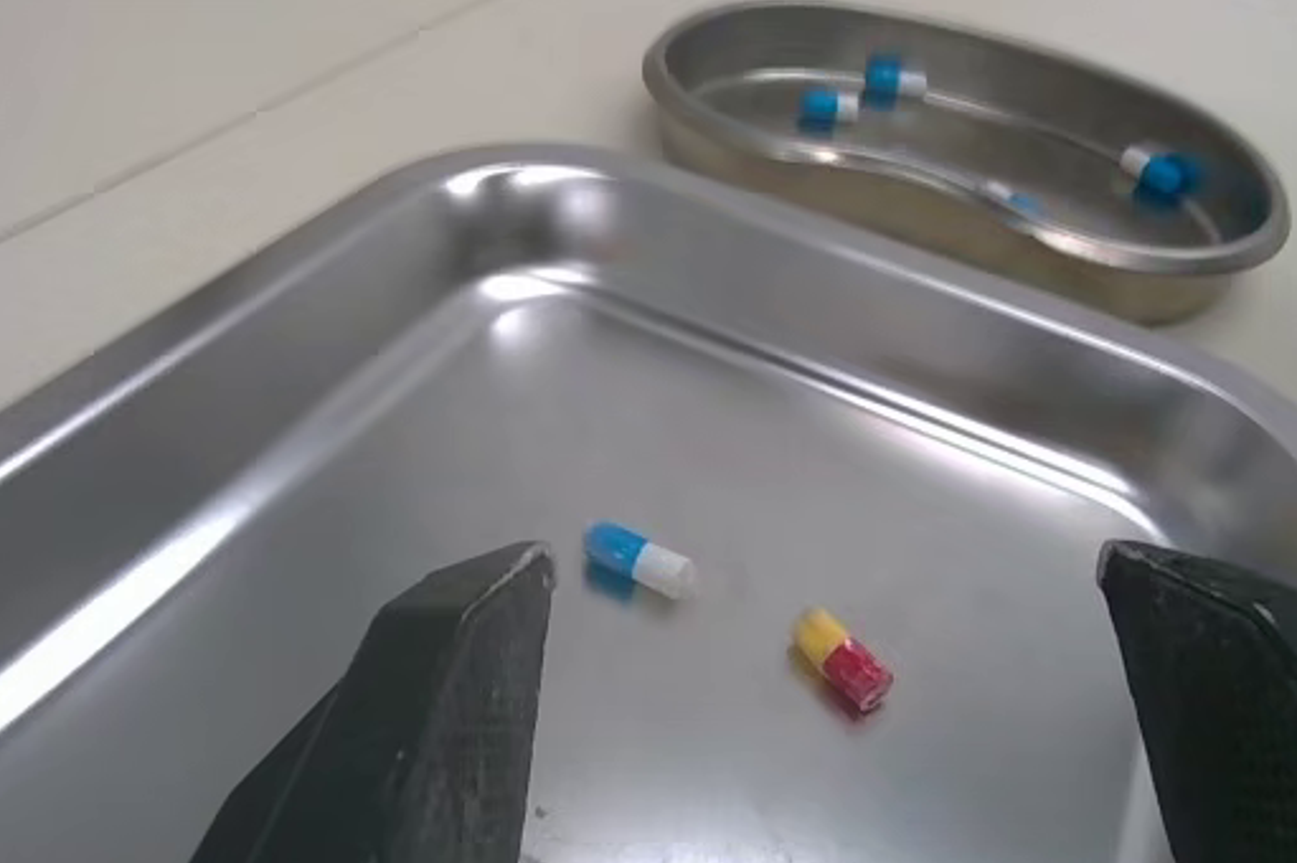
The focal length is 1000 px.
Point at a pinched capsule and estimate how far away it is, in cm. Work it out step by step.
Pixel: (841, 661)
Endpoints: (800, 618), (881, 698)
Apparent size = sqrt((881 - 800)^2 + (698 - 618)^2) = 114 px
Real size ≈ 1.9 cm
Distance from the camera = focal length * real size / apparent size = 1000 * 1.9 / 114 = 16.7 cm
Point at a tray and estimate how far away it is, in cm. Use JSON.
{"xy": [1057, 229], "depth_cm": 23.5}
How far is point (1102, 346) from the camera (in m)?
0.209
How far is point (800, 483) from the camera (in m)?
0.204
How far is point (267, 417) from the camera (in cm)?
18.6
